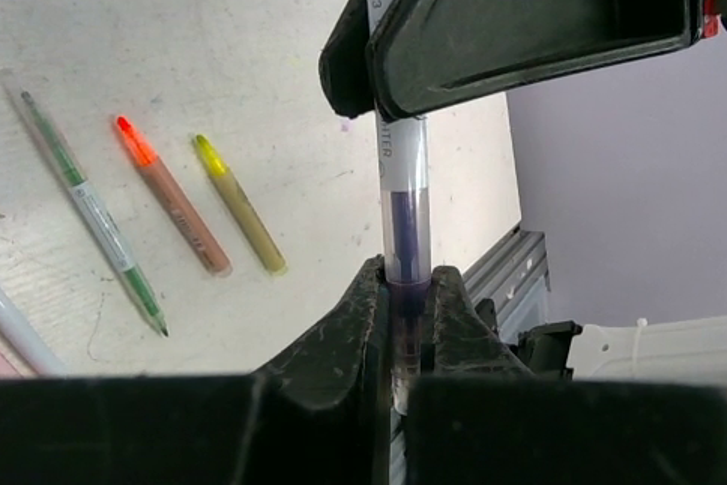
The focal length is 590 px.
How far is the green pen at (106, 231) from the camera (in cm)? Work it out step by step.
Physical size ≈ 14.6 cm
Endpoints: (6, 70), (168, 331)
Size in the image = √((168 - 6)² + (331 - 70)²) = 307 px
Depth = focal length · physical size / size in the image = 590 · 14.6 / 307 = 28.1 cm
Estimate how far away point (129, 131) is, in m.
0.295
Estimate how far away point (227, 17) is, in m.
0.356
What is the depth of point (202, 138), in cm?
33.4
